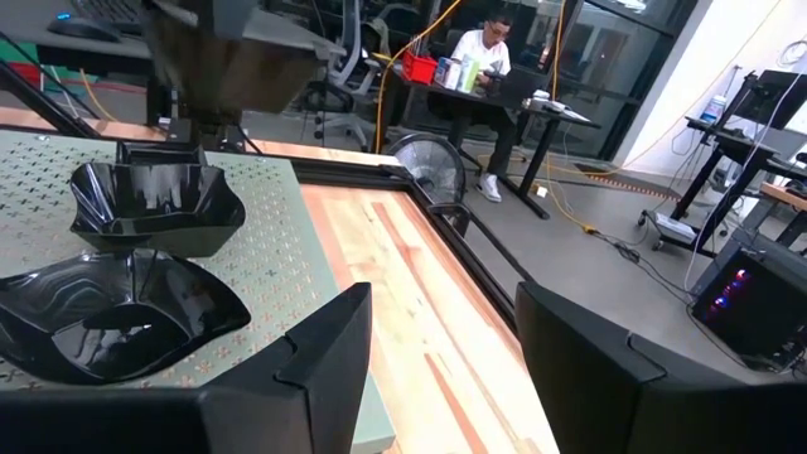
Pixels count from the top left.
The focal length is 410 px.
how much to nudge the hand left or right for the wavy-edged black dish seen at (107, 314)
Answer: Left 16.1 centimeters
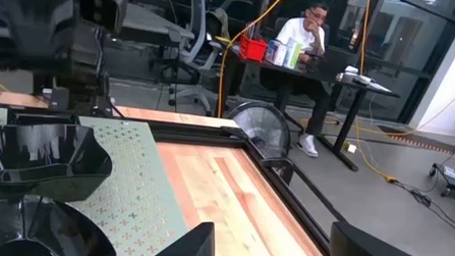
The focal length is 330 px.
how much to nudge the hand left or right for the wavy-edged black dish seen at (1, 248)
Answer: Left 16.1 centimeters
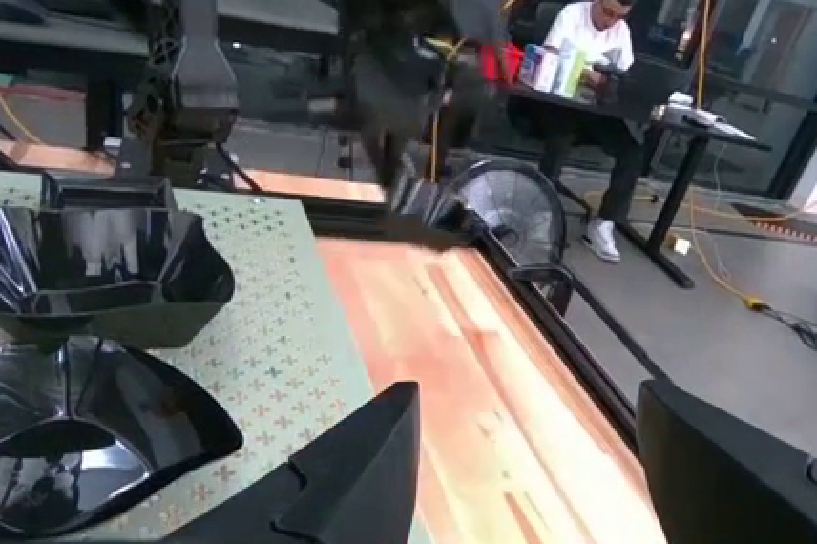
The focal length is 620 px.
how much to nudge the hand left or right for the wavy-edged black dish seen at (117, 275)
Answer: Left 18.1 centimeters
